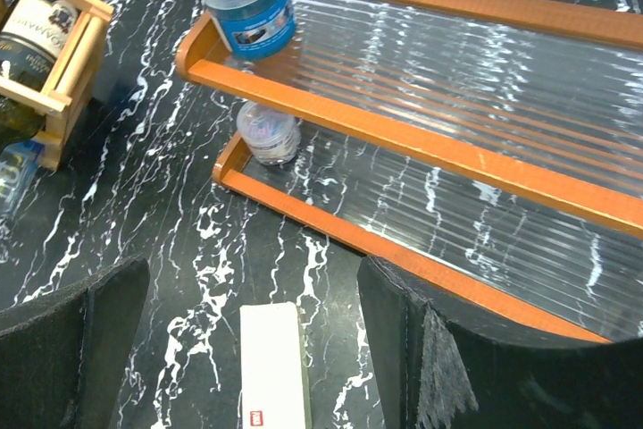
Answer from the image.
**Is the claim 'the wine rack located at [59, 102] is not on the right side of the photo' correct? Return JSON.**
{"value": "yes"}

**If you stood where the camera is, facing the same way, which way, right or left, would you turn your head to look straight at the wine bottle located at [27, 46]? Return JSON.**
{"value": "left"}

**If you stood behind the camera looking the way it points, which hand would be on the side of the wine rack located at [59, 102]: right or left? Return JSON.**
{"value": "left"}

